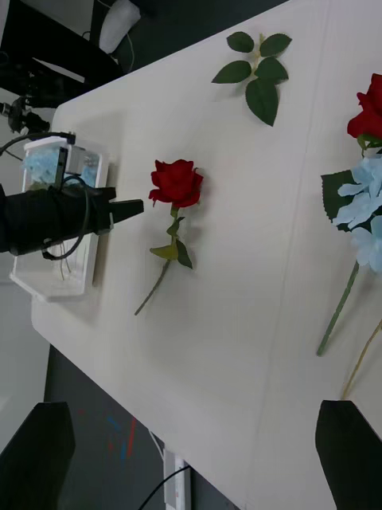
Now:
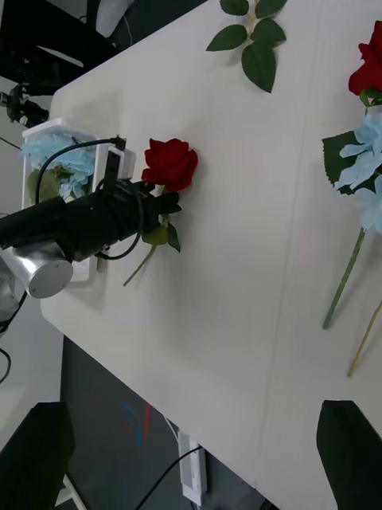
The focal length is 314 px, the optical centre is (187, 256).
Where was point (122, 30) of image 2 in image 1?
[125, 48]
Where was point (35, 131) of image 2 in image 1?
[37, 145]
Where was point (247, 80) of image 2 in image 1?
[250, 112]
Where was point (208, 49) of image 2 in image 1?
[213, 80]
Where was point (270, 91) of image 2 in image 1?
[272, 124]
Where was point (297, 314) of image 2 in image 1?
[291, 340]
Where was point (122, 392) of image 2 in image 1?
[107, 406]
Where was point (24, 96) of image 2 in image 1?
[27, 107]
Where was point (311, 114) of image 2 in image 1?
[310, 149]
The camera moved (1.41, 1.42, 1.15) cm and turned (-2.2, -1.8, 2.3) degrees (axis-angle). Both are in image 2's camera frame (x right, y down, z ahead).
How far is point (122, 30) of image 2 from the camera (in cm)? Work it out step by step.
Match in image 1: (125, 48)
Lens distortion: small
With the camera's turn undone = (125, 48) rotated by (2.2, 1.8, -2.3) degrees = (125, 34)
Shift in y = 34 − 30 = 4 px, too small to triangulate
Depth ≈ 204.7 cm
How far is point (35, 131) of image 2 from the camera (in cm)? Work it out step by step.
Match in image 1: (37, 145)
Lens distortion: small
With the camera's turn undone = (37, 145) rotated by (2.2, 1.8, -2.3) degrees = (42, 139)
Shift in y = 139 − 131 = 8 px, too small to triangulate
Depth ≈ 72.9 cm
